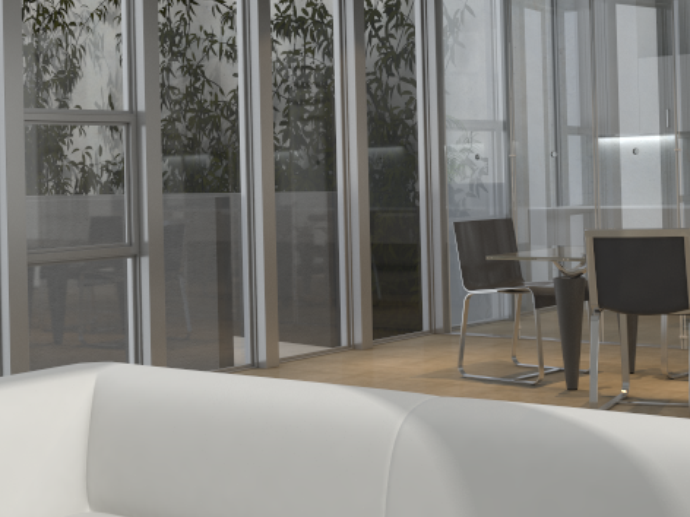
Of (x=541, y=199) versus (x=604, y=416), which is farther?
(x=541, y=199)

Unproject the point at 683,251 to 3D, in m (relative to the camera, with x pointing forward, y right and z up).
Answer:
(6.09, 1.62, 0.03)

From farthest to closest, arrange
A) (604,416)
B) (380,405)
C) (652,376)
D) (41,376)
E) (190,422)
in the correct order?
(652,376), (41,376), (190,422), (380,405), (604,416)

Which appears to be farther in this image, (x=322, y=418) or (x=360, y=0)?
(x=360, y=0)

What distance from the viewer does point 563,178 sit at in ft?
29.6

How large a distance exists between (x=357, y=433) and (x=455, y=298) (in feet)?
22.4

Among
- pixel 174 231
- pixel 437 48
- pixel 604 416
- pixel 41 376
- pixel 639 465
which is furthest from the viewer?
pixel 437 48

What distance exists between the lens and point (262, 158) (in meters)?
8.37

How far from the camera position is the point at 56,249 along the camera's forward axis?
740 centimetres

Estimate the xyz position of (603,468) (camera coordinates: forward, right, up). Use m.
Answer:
(2.52, 0.50, -0.41)

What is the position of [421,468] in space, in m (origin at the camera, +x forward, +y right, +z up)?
(2.81, 0.17, -0.45)

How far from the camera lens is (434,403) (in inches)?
115

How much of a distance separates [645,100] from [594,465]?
633cm

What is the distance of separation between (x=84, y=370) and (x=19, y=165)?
363cm

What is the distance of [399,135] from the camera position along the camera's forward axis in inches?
376

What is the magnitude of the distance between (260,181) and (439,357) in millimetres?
1642

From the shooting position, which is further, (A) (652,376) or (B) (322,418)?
(A) (652,376)

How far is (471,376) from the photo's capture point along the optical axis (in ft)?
25.2

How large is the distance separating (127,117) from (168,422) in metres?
4.57

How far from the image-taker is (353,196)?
358 inches

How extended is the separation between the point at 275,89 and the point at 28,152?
1913mm

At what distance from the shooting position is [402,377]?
7.84 m

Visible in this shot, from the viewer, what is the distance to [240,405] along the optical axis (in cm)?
323
